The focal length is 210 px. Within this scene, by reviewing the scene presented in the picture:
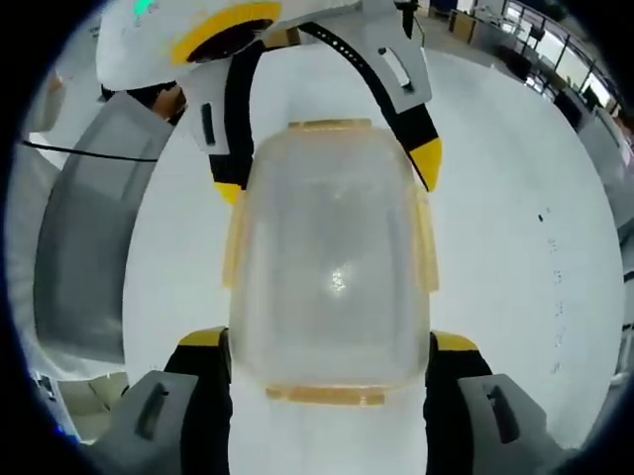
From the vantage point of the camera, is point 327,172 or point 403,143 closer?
point 403,143

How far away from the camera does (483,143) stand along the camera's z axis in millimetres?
209

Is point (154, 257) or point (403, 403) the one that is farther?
point (154, 257)

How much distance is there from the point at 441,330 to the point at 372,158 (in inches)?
6.42

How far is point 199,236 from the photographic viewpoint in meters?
0.20

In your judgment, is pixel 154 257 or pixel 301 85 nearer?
pixel 154 257

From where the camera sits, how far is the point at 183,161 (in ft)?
0.81

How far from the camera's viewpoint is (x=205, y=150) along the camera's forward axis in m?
0.10

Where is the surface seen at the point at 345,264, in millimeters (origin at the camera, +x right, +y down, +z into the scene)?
(16, 19, 163)

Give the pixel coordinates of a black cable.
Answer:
(87, 153)

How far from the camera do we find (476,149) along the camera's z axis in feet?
0.67

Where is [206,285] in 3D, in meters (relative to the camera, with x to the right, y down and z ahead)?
(-0.119, 0.046, 0.185)

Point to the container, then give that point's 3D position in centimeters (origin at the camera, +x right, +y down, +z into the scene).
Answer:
(331, 278), at (0.5, 2.9, 16.0)

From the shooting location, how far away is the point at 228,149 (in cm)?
10.2

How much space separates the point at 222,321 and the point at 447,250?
0.22 meters

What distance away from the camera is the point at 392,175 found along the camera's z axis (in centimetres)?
17.0

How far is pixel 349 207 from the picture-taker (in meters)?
0.17

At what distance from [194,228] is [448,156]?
0.31 meters

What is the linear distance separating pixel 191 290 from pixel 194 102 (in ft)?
0.59
